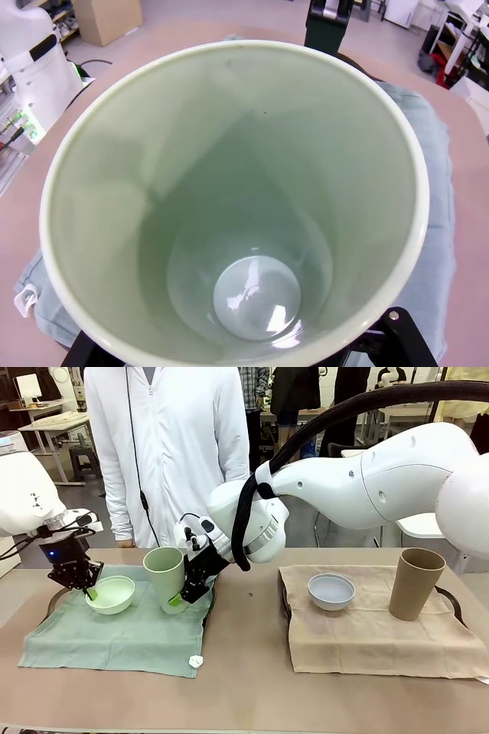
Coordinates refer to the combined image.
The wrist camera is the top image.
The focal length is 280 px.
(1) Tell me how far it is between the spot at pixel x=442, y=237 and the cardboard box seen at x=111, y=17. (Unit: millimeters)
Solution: Straight line: 2680mm.
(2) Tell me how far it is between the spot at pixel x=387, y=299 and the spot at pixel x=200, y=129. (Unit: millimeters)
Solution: Straight line: 97mm.
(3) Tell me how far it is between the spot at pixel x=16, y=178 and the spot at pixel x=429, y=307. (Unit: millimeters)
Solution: Straight line: 431mm.
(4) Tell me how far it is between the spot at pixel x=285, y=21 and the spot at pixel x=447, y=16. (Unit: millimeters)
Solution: Straight line: 1657mm.
